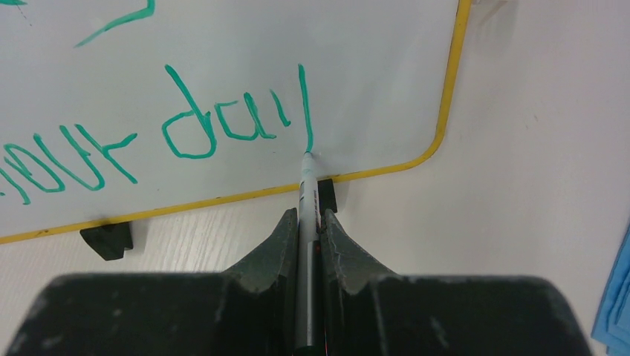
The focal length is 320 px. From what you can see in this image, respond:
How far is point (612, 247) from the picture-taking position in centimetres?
24.7

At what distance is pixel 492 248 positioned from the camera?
0.806ft

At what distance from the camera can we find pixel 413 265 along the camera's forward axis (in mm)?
243

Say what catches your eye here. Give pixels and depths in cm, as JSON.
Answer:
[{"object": "slim silver marker", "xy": [306, 189], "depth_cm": 15.8}]

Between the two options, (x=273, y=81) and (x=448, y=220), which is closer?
(x=273, y=81)

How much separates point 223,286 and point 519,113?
296 millimetres

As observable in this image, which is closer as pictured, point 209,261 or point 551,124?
point 209,261

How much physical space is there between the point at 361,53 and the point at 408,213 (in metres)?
0.136

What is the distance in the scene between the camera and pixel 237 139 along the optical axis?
18.7 centimetres

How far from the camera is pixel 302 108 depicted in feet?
0.585

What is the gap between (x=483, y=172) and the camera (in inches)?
10.01

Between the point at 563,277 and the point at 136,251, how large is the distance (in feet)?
1.067

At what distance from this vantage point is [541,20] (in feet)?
0.904

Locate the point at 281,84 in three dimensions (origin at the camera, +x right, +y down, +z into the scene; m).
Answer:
(-0.017, -0.049, 0.166)

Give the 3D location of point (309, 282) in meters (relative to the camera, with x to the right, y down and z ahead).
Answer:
(-0.001, 0.031, 0.096)

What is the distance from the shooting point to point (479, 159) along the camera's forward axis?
0.840 feet

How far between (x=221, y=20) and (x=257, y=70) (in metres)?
0.028

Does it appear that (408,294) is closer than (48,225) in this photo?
Yes
